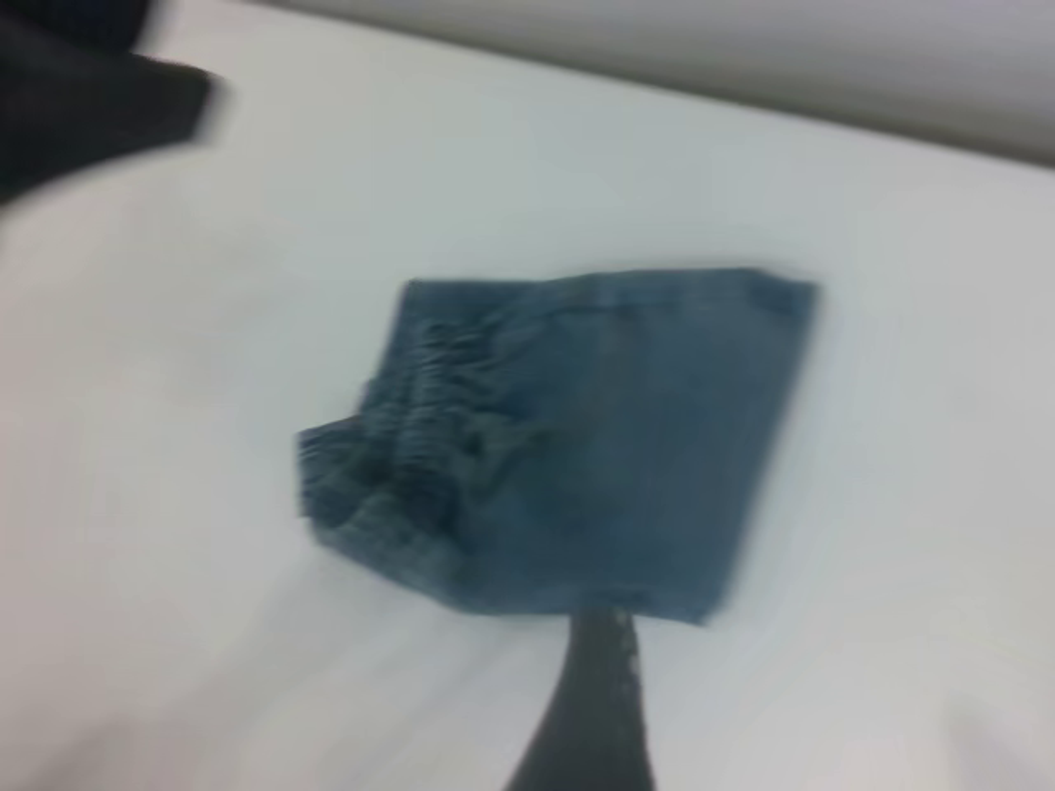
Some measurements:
need width of the pants
A rough figure will do.

21 centimeters

Looking at this photo, what's the depth of the pants? A rough figure will do.

58 centimeters

